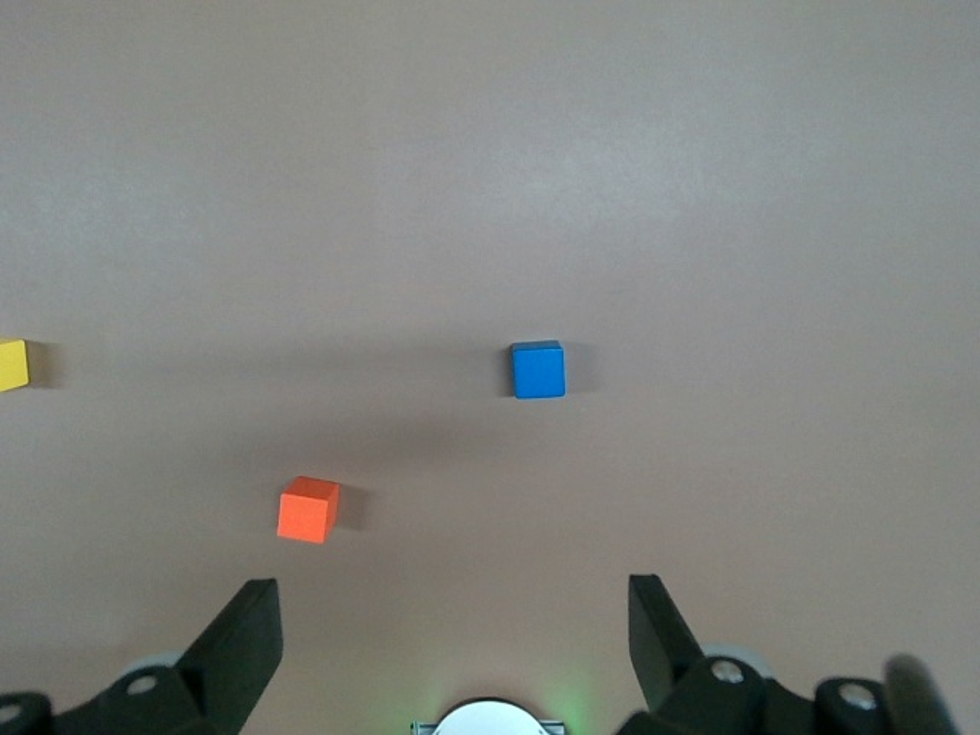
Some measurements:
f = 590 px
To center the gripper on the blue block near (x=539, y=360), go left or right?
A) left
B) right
B) right

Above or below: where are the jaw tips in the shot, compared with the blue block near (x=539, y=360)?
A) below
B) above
A) below

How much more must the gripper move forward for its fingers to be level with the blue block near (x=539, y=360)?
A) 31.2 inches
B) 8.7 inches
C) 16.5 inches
C) 16.5 inches

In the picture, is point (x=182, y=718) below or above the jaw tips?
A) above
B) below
B) below

